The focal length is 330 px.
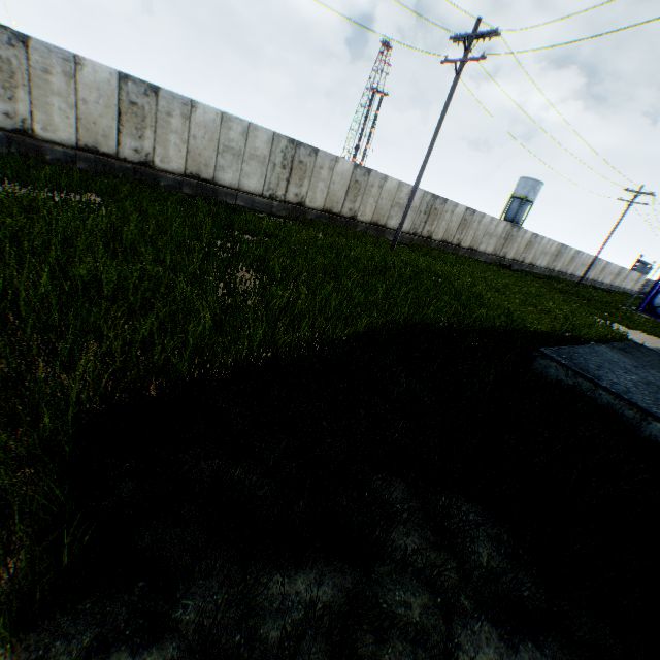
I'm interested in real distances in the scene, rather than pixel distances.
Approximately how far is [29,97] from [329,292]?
12.6m

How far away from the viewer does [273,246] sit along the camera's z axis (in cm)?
984

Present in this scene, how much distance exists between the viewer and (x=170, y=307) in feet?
16.4

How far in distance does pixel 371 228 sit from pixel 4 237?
60.5 feet

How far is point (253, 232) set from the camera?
11.7 m

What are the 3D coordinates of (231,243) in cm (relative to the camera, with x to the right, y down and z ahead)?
(-275, -241, 922)

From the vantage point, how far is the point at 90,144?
12.4m

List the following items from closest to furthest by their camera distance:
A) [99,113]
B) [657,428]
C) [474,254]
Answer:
[657,428], [99,113], [474,254]

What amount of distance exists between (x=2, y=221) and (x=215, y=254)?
12.4 ft

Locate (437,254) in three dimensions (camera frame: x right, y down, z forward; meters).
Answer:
(7.29, -5.12, 22.31)

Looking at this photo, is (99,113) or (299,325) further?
(99,113)

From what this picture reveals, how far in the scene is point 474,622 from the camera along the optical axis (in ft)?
8.47

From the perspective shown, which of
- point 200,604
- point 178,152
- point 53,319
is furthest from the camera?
point 178,152

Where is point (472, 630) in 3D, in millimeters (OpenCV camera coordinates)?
(1092, 2299, 2523)

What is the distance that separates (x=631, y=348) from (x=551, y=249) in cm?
2863

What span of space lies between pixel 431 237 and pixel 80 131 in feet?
68.0

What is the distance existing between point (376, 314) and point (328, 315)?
1.37 m

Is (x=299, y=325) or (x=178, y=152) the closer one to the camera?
(x=299, y=325)

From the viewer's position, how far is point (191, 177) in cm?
1458

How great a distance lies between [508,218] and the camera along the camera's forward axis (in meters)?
60.5

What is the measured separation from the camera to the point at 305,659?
2.09m

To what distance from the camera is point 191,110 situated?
13.4m

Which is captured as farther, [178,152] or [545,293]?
[545,293]
